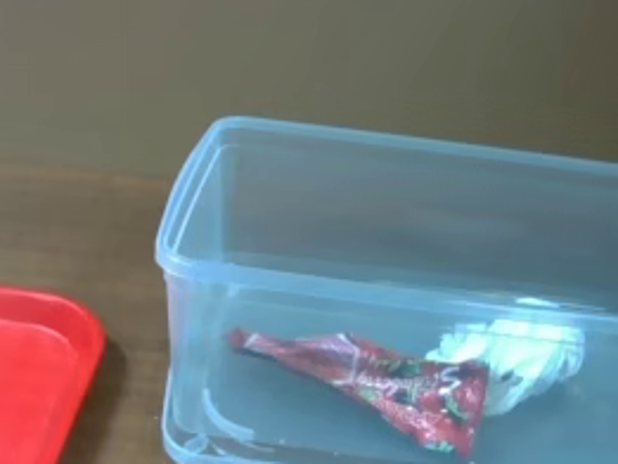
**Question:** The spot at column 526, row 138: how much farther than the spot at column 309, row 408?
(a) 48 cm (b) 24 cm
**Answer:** b

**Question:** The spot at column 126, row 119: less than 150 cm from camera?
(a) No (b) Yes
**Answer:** b

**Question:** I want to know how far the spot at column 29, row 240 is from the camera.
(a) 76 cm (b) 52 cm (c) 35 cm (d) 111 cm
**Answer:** b

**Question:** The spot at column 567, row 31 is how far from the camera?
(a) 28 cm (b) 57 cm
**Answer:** b

